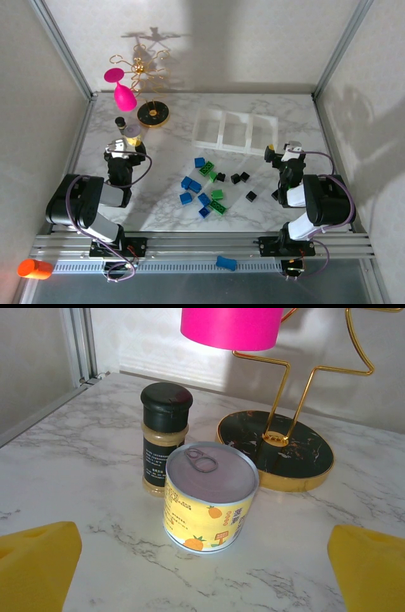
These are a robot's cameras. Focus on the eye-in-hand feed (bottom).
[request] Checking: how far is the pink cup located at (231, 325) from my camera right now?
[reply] Roughly 18.1 centimeters.
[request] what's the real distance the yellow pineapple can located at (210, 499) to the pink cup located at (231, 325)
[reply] approx 12.7 centimeters
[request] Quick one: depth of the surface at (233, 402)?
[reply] About 44.1 centimeters.
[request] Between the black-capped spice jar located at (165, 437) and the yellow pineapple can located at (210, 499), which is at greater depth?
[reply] The farther one is the black-capped spice jar.
